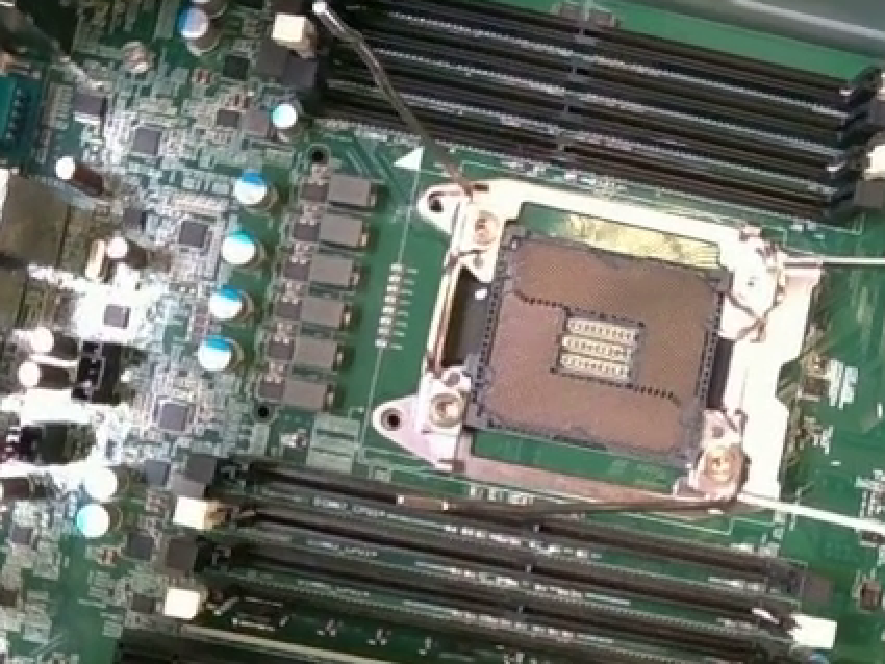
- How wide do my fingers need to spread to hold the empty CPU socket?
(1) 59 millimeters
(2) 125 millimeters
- 1
